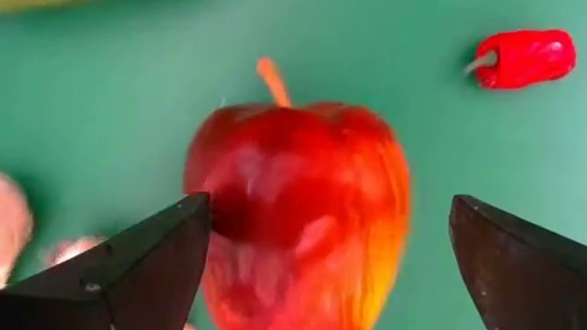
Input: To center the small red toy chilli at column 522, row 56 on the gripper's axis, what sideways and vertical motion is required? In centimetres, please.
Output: right by 9.0 cm, up by 3.3 cm
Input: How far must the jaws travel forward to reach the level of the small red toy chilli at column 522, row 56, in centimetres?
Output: 7.2 cm
